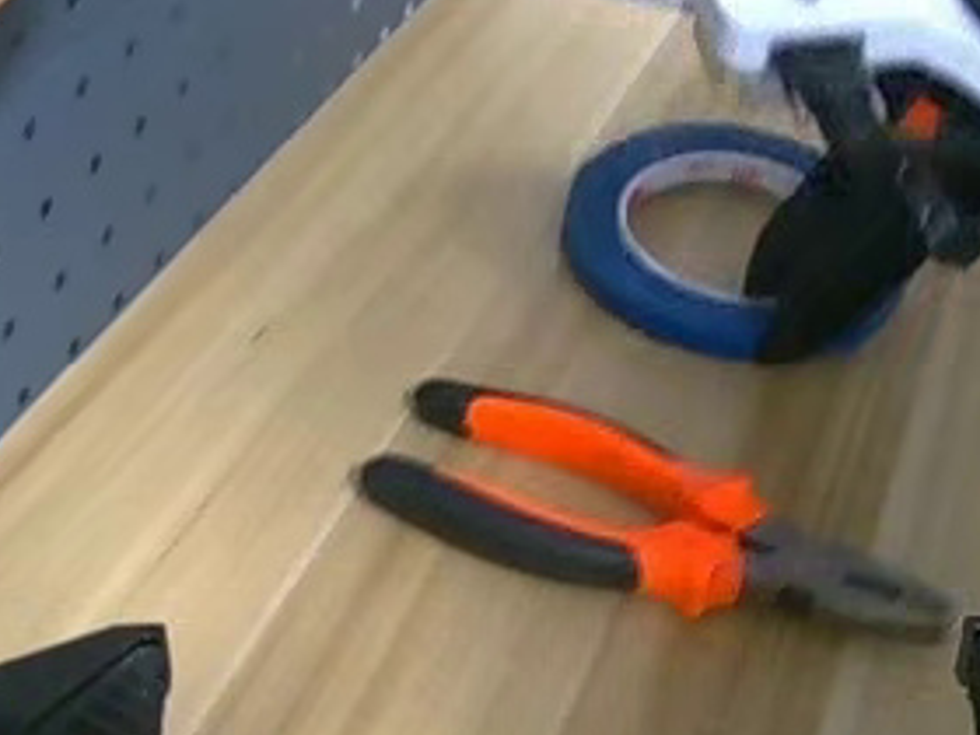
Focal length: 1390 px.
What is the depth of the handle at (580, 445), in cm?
38.1
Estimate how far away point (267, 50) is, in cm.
45.1
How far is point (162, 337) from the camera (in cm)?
40.9
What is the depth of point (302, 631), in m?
0.335
